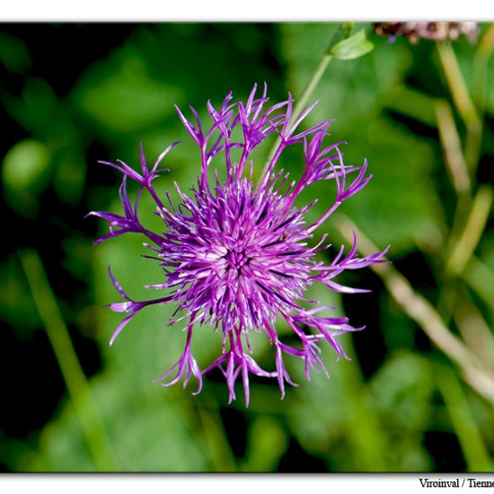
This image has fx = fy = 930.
<question>How much is the width of the purple floret at 243,242?</question>
<answer>Roughly 5.2 cm</answer>
<question>What's the depth of the purple floret at 243,242 in this frame?</question>
<answer>Roughly 15.0 cm</answer>
